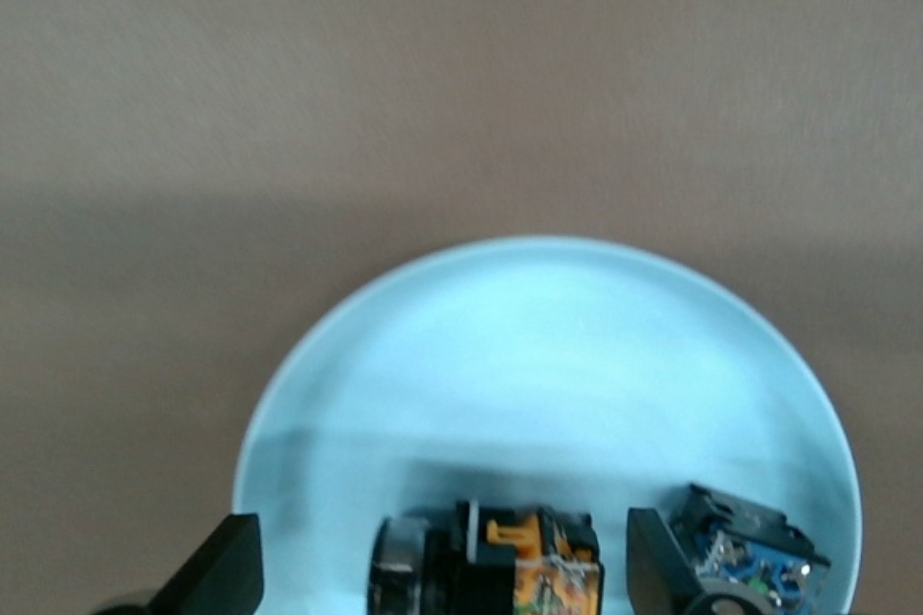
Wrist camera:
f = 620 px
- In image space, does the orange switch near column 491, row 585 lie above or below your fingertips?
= below
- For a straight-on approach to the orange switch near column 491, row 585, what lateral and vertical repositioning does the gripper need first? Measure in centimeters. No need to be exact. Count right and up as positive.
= [1, -2]
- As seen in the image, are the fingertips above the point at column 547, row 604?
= yes
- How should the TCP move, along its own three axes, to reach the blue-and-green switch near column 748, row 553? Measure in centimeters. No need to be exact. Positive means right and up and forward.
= [8, -1, 0]
